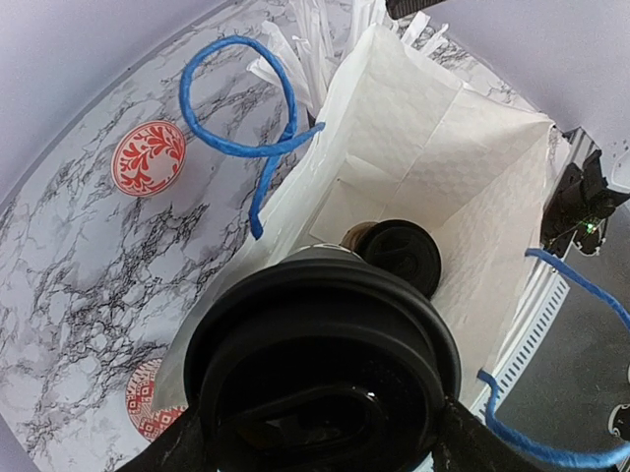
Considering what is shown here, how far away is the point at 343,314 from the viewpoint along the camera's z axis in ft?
0.249

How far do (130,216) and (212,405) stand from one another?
44.6cm

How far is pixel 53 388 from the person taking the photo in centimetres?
36.5

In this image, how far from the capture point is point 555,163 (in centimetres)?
50.0

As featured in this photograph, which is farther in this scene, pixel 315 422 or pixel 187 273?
pixel 187 273

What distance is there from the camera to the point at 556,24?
16.07 inches

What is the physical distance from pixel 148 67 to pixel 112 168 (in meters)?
0.249

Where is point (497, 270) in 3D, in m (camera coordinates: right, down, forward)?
(0.114, 0.018, 0.194)

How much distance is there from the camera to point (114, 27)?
0.416m

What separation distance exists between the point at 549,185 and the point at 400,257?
39.8cm

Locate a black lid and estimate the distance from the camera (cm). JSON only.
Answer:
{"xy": [320, 345], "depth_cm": 7.3}

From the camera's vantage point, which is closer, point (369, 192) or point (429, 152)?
point (429, 152)

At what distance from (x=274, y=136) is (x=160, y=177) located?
0.177 metres

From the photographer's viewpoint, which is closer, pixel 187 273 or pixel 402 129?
pixel 402 129

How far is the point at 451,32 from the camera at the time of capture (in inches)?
23.09

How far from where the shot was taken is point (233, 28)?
0.524 meters

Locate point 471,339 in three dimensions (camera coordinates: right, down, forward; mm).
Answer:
(90, 59, 181)

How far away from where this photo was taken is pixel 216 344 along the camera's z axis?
0.085m
